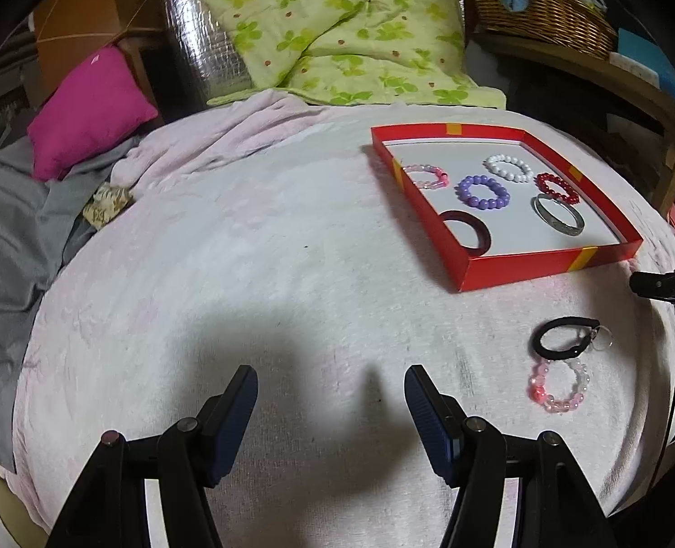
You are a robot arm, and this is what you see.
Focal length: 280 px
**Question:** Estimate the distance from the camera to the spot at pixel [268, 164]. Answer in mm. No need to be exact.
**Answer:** 381 millimetres

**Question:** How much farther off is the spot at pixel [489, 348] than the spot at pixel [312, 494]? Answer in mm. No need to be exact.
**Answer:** 41 millimetres

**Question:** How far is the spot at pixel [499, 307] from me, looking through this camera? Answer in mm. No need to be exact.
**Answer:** 170 millimetres

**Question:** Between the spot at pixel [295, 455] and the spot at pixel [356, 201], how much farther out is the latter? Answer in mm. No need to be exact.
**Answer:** 149 millimetres

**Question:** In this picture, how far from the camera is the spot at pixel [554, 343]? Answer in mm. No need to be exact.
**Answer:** 144 millimetres

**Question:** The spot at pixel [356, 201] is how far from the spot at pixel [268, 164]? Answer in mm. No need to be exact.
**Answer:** 184 millimetres

